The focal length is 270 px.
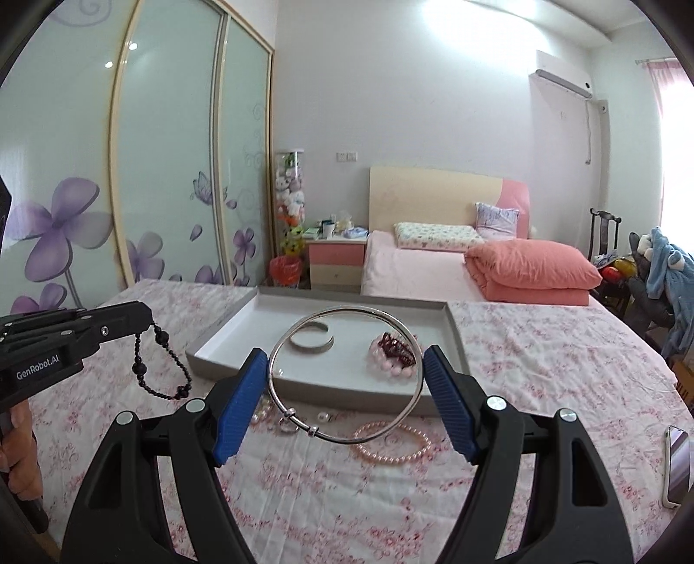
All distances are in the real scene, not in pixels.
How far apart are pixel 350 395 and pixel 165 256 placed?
1.254 metres

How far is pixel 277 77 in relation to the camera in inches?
73.67

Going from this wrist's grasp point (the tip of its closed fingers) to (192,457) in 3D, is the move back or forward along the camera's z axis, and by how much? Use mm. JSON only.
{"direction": "back", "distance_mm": 80}

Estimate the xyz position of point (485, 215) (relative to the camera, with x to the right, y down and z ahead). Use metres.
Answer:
(1.159, -0.551, 1.975)

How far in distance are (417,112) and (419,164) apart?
1.556 ft

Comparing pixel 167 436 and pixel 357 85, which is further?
pixel 357 85

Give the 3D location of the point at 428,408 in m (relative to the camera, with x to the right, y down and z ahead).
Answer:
(0.080, 0.124, 0.232)

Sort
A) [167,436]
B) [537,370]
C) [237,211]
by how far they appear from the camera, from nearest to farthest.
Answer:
[167,436] < [537,370] < [237,211]

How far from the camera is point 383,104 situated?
1906mm

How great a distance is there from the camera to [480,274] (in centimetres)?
130.8

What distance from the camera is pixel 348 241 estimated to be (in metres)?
2.032

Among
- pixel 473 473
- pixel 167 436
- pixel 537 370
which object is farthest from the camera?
pixel 537 370

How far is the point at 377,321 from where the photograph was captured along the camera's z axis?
412 millimetres

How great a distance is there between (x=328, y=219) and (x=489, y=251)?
1.480 m

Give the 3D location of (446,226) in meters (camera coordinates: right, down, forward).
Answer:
(0.807, -0.451, 2.040)

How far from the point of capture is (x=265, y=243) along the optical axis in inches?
89.02

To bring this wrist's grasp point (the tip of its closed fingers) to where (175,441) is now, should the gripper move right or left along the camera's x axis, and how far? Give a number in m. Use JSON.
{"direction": "left", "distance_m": 0.049}

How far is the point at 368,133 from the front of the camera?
2.023 metres

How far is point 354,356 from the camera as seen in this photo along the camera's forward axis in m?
0.336

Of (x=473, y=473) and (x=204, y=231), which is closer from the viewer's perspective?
(x=473, y=473)

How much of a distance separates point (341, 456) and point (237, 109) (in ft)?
6.681

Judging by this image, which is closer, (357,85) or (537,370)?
(537,370)

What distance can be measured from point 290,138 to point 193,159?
113.8cm

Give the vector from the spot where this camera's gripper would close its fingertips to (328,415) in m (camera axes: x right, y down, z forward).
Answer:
(-0.019, 0.097, 0.115)

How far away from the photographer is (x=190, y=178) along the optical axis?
1.209m

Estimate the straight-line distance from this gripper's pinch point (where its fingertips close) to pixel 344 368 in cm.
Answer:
19.7

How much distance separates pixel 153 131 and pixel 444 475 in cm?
146.7
